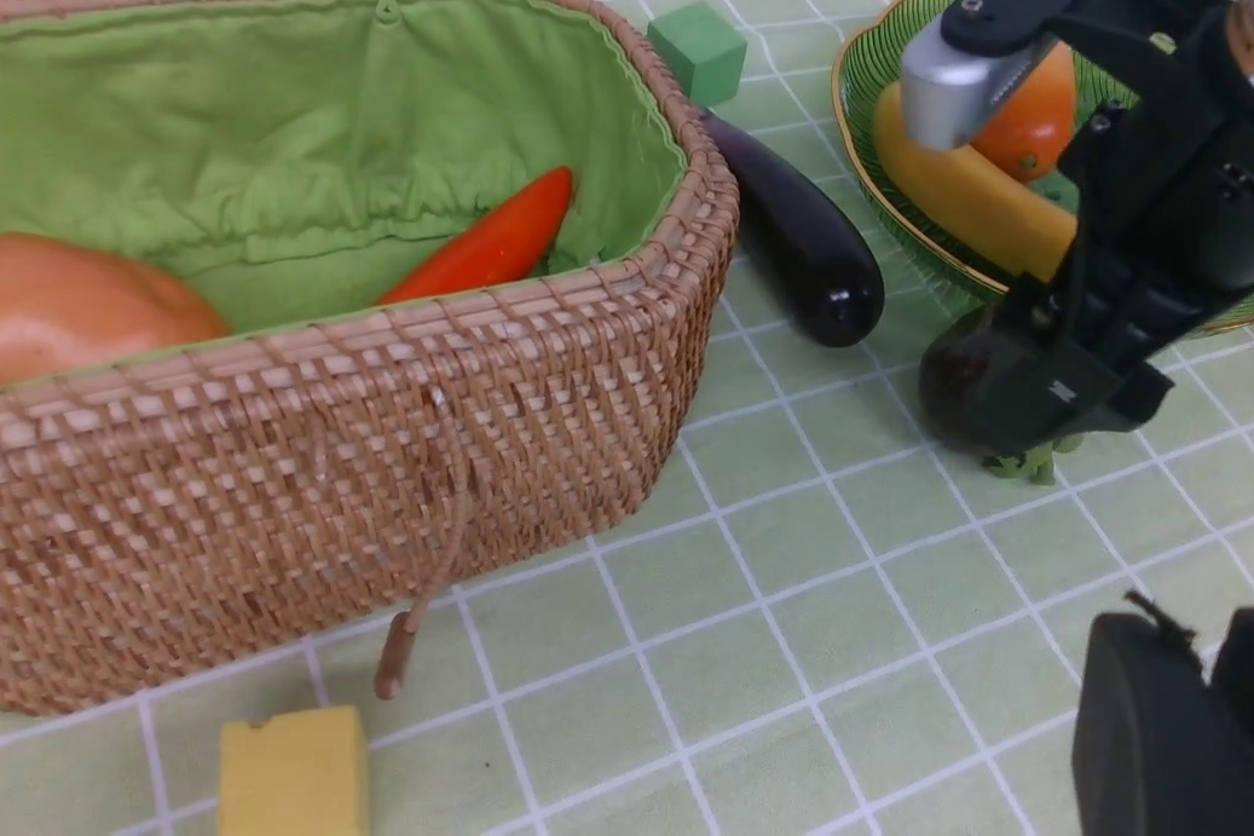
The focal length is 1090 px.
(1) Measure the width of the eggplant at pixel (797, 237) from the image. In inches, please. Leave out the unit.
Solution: 1.5
